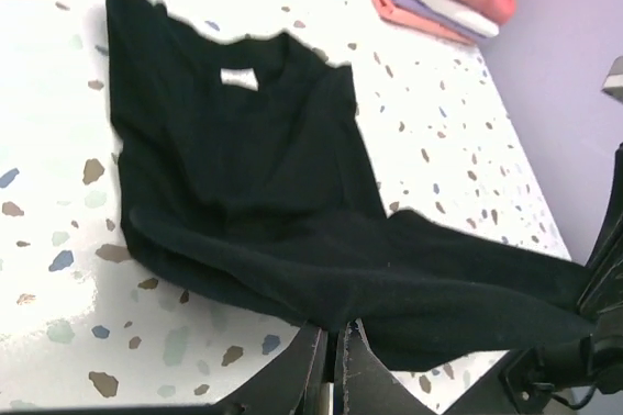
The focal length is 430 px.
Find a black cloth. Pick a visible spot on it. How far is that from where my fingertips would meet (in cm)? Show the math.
Where the fingertips would meet: pixel (334, 319), depth ≈ 14.8 cm
Black cloth: pixel (253, 209), depth ≈ 33.1 cm
Ahead = object depth − fingertip depth = 33.1 − 14.8 = 18.3 cm
Right of the fingertips ≈ -7.3 cm
Down from the fingertips ≈ -5.5 cm
Straight-line distance = √(ahead² + right² + down²) = √(18.3² + (-7.3)² + (-5.5)²) = 20.5 cm
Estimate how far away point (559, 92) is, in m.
0.729
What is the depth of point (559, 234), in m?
0.783
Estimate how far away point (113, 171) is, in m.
0.294
